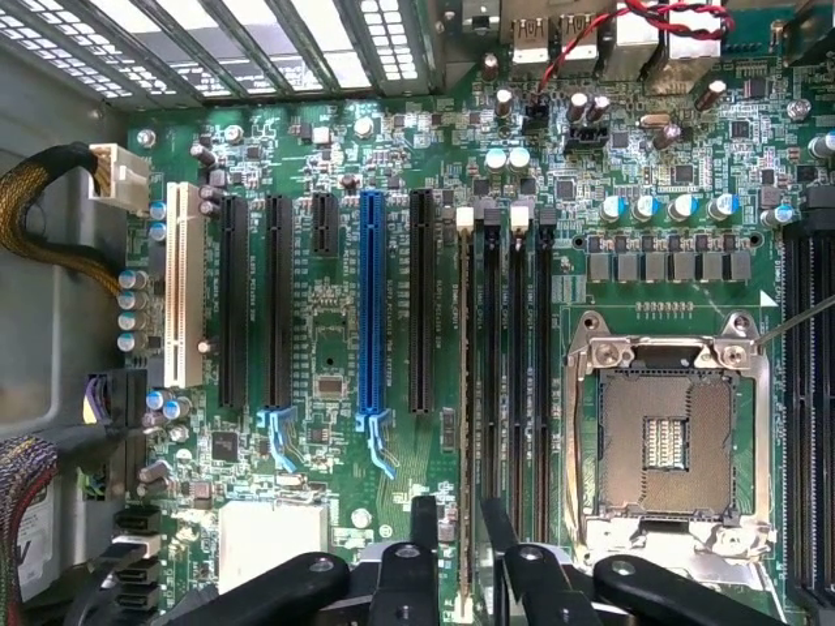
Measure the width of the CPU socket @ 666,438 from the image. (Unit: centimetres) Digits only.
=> 4.8
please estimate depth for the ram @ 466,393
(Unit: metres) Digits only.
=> 0.209
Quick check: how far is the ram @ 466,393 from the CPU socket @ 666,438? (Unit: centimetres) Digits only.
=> 8.0
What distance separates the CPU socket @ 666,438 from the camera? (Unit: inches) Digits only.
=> 7.9
